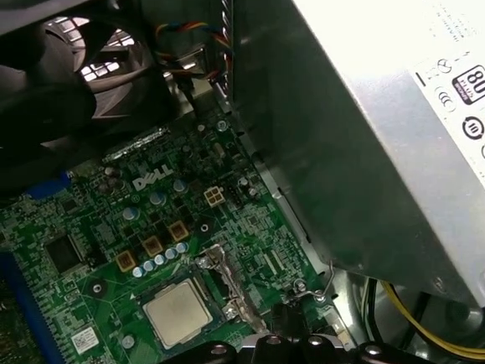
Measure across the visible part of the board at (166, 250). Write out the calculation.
Actual size ≈ 15.9 cm
Edge pixels: (45, 318), (270, 194)
Size in pixels = √((270 − 45)² + (318 − 194)²) = 257 px
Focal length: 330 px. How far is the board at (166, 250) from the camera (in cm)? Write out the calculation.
Distance = focal length × actual size ÷ size in pixels = 330 × 15.9 ÷ 257 = 20.4 cm
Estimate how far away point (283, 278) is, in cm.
21.9
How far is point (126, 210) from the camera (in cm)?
20.7
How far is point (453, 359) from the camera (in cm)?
23.0
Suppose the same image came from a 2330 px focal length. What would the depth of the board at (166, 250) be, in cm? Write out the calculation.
Distance = focal length × actual size ÷ size in pixels = 2330 × 15.9 ÷ 257 = 144.2 cm
